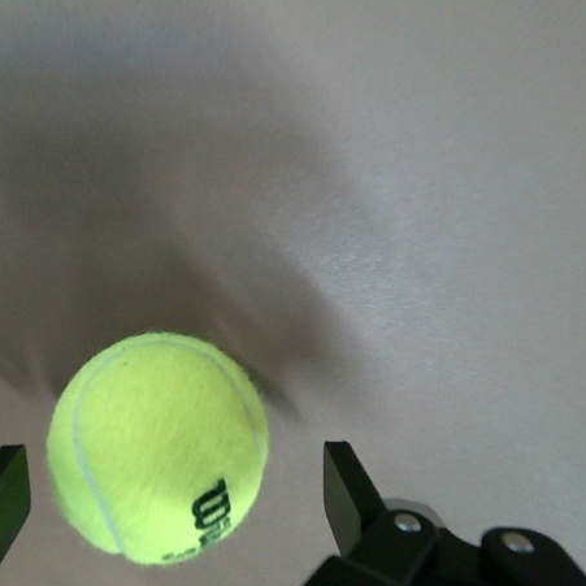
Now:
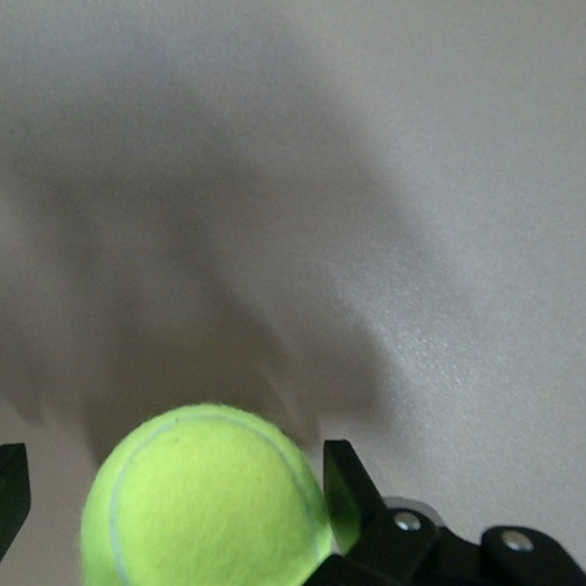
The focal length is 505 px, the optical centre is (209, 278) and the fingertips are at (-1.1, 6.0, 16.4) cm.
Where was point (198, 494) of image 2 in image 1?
[149, 404]
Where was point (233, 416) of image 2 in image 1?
[174, 339]
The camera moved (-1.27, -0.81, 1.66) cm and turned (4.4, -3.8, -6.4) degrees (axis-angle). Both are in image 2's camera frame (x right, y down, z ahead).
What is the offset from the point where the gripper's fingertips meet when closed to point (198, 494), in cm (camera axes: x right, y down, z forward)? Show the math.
Match in image 1: (149, 404)
Lens distortion: small
Corrected for the turn = (149, 404) rotated by (-4.4, 3.8, 6.4) degrees = (166, 439)
Parallax in y = 439 − 494 = -55 px
Pixels from centre = 439 − 278 = 161 px
Depth = (focal length × move down − pixels from centre × move ahead) ÷ parallax = (505 × (-0.81) − 161 × 1.66) ÷ (-55) = (-409.05 − 267.26) ÷ (-55) = -676.31 ÷ (-55) = 12.3 cm
Right of the camera = (x − centre x) × depth ÷ focal length = (198 − 209) × 12.3 ÷ 505 = -0.3 cm
Down from the camera = (y − centre y) × depth ÷ focal length = (494 − 278) × 12.3 ÷ 505 = 5.3 cm
Offset = (right, down, depth) − fingertips = (-0.3, 5.3, 12.3) − (-1.1, 6.0, 16.4) = (0.8, -0.7, -4.1) cm
Is that point where the fingertips would close? maybe
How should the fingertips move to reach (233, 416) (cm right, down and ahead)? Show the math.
Match in image 1: (174, 339)
Lens distortion: small
Corrected for the turn = (174, 339) rotated by (-4.4, 3.8, 6.4) degrees = (198, 376)
Parallax in y = 376 − 416 = -40 px
Pixels from centre = 376 − 278 = 98 px
Depth = (focal length × move down − pixels from centre × move ahead) ÷ parallax = (505 × (-0.81) − 98 × 1.66) ÷ (-40) = (-409.05 − 162.68) ÷ (-40) = -571.73 ÷ (-40) = 14.3 cm
Right of the camera = (x − centre x) × depth ÷ focal length = (233 − 209) × 14.3 ÷ 505 = 0.7 cm
Down from the camera = (y − centre y) × depth ÷ focal length = (416 − 278) × 14.3 ÷ 505 = 3.9 cm
Offset = (right, down, depth) − fingertips = (0.7, 3.9, 14.3) − (-1.1, 6.0, 16.4) = (1.8, -2.1, -2.1) cm
Is that point where the fingertips would close? no
